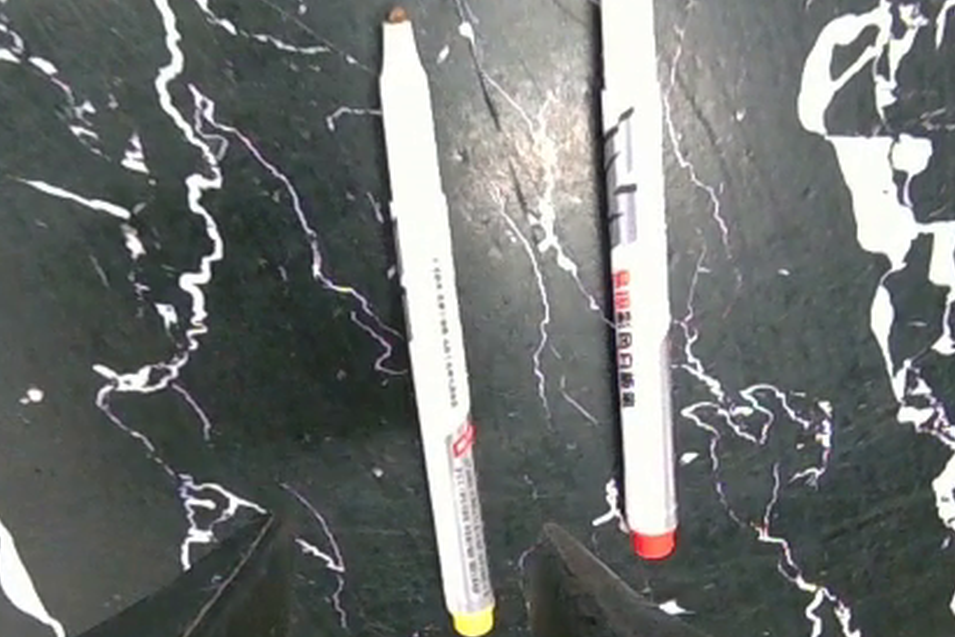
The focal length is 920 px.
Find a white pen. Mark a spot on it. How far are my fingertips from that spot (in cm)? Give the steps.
Where the fingertips would meet: at (407, 528), depth ~ 14.9 cm
White pen: at (421, 215), depth ~ 16.2 cm
Ahead = object depth - fingertip depth = 16.2 - 14.9 = 1.3 cm
Right of the fingertips ~ 0.2 cm
Down from the fingertips ~ -5.4 cm
Total distance = sqrt(ahead**2 + right**2 + down**2) = sqrt(1.3**2 + 0.2**2 + (-5.4)**2) = 5.6 cm
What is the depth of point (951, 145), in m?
0.17
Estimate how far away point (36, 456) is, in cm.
18.4
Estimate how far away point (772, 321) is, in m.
0.18
